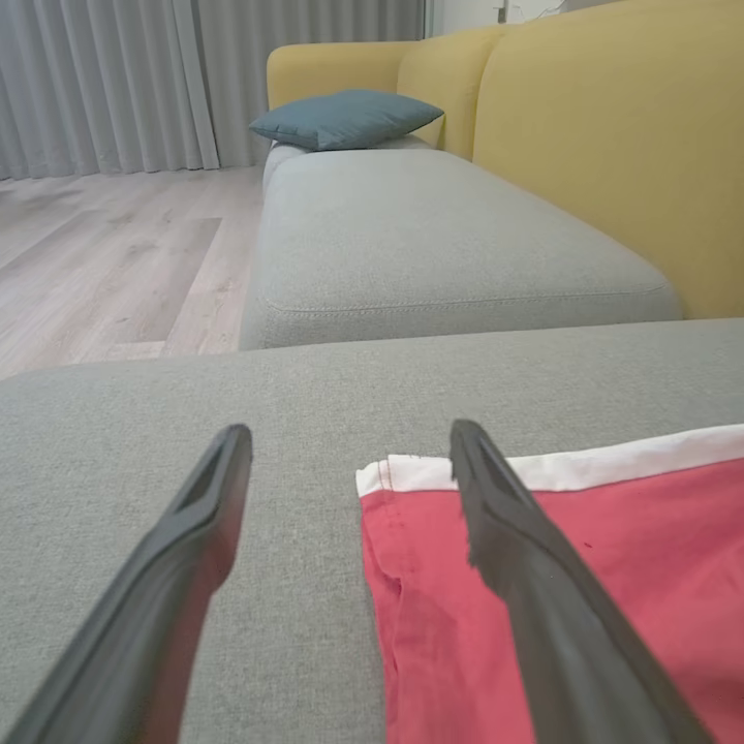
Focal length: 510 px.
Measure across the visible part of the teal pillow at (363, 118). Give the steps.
True size ≈ 63.6 cm
Opposite edges: (251, 124), (439, 115)
Apparent size = √((439 - 251)² + (124 - 115)²) = 188 px
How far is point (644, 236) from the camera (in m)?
0.74
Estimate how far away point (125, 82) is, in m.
3.14
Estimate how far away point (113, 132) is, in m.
3.28
